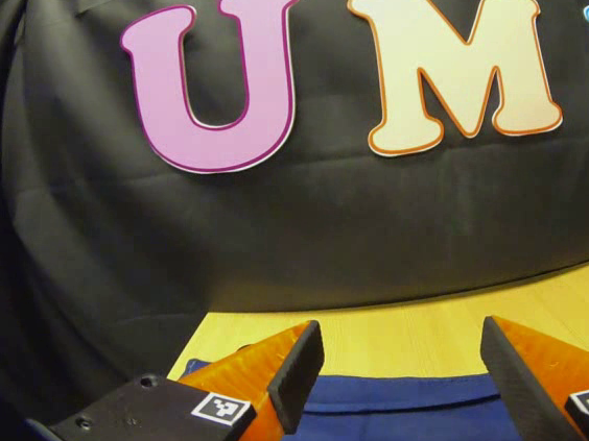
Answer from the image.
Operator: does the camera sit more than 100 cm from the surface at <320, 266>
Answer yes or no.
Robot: No.
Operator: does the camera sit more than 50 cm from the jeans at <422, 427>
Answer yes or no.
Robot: No.
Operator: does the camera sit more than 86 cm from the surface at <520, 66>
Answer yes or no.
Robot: No.
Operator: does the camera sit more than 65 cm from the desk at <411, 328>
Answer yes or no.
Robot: No.
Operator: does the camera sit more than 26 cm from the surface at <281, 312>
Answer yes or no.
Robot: Yes.
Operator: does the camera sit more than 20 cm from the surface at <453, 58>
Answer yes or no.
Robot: Yes.
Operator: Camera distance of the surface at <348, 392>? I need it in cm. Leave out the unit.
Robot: 40
